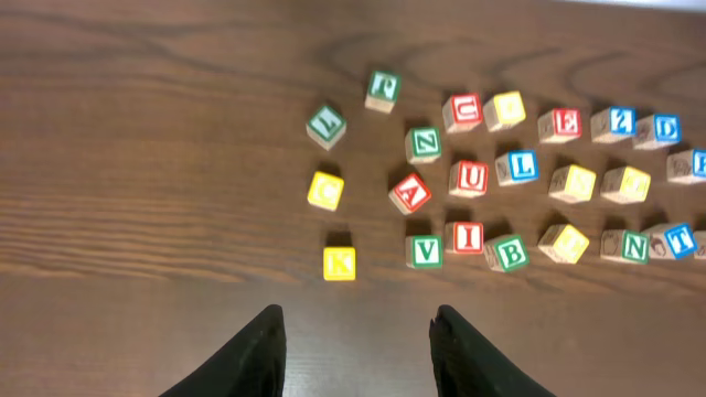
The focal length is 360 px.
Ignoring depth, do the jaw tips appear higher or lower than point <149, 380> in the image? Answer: Higher
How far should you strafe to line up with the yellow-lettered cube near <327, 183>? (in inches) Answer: Left 1.1 inches
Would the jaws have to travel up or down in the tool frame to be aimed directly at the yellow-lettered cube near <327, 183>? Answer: Down
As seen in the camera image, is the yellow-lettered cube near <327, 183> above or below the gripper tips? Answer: Above
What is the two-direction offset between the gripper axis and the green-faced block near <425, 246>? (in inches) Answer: Right 2.7 inches, then down 4.9 inches
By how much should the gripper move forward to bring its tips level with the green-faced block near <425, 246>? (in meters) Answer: 0.226 meters
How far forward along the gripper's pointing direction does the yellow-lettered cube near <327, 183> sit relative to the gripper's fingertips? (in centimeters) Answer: 25.3 centimeters
